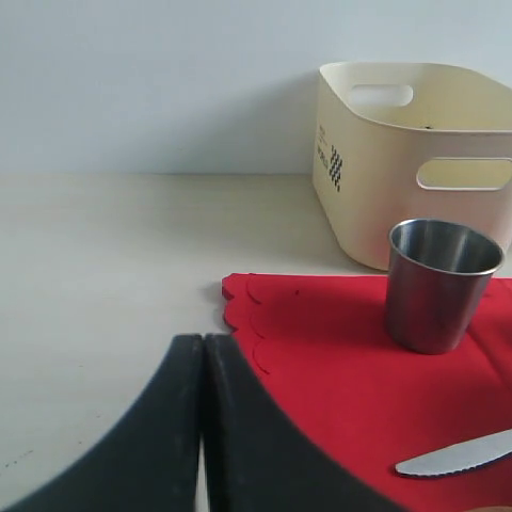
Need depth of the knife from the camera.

12.3 inches

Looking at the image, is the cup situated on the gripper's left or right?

right

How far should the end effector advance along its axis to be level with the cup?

8.9 inches

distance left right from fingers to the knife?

6.2 inches to the right

